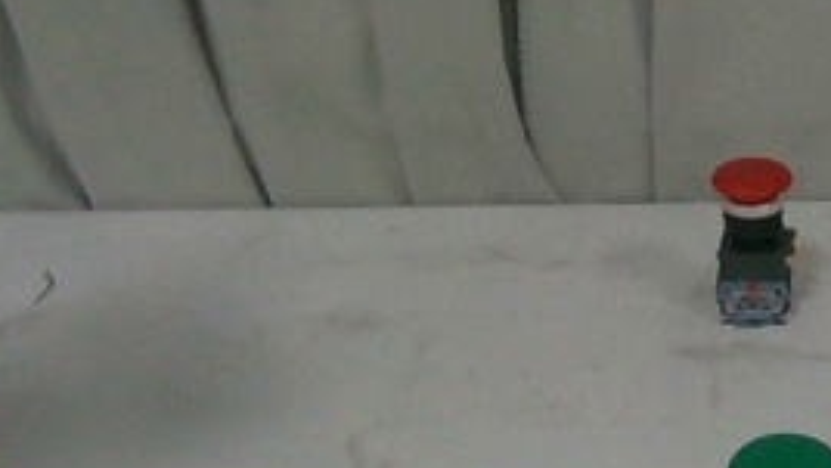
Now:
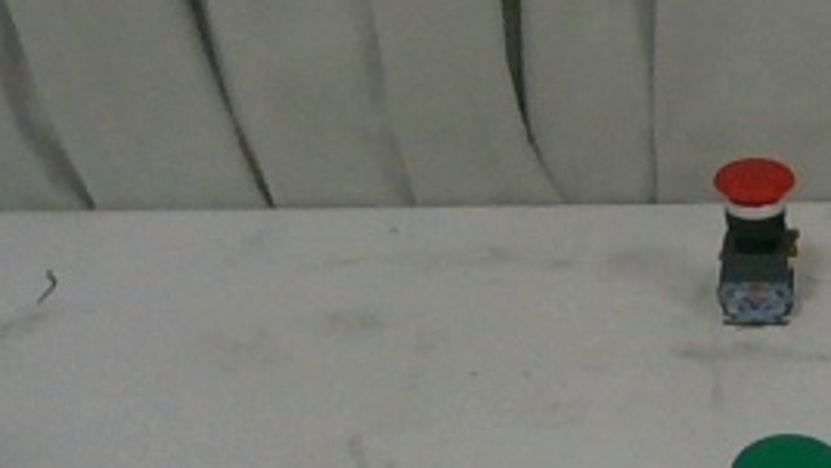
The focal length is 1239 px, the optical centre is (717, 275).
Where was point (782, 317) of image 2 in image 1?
[780, 316]
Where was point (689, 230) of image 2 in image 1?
[687, 230]
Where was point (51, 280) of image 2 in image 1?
[48, 280]
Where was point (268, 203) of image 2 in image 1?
[265, 202]
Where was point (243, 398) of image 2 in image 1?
[241, 398]
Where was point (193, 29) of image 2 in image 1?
[191, 30]
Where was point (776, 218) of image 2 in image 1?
[774, 217]
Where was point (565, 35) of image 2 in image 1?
[563, 35]
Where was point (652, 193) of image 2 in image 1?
[650, 192]
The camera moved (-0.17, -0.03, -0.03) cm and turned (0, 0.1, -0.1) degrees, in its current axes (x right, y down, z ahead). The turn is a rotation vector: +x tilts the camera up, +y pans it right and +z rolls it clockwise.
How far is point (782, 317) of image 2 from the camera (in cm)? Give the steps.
In image 1: (780, 316)
Lens distortion: small
With the camera's turn undone = (780, 316) rotated by (0, -0.1, 0.1) degrees = (778, 316)
Shift in x = 778 − 782 = -4 px, too small to triangulate
Depth by eye ≈ 60.5 cm
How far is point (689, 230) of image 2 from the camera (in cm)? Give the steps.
In image 1: (687, 230)
Lens distortion: small
With the camera's turn undone = (687, 230) rotated by (0, -0.1, 0.1) degrees = (685, 230)
Shift in x = 685 − 689 = -4 px, too small to triangulate
Depth by eye ≈ 69.1 cm
